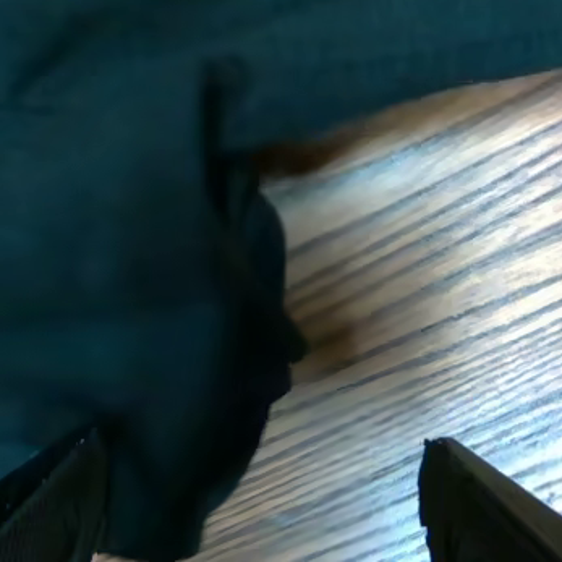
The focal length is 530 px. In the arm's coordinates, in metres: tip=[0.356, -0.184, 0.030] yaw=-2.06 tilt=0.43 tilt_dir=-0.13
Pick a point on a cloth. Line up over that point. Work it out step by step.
Cloth: at (76, 195)
Where the gripper would land: (286, 399)
Error right in the picture ≈ -0.046 m
Error up in the picture ≈ 0.049 m
Picture right, in the arm's axes = (cos(yaw), sin(yaw)) = (cos(-2.06), sin(-2.06)) = (-0.470, -0.883)
Picture up, in the arm's axes = (-sin(yaw), cos(yaw)) = (0.883, -0.470)
Move = error right * picture right + error up * picture up = -0.046 * (-0.470, -0.883) + 0.049 * (0.883, -0.470) = (0.065, 0.018) m
Target = tip + move = (0.356, -0.184) + (0.065, 0.018) = (0.421, -0.166) m
Distance to move = sqrt(0.065^2 + 0.018^2) = 0.067 m
Lined up already (within 0.02 m)? 0.067 >= 0.02, so no
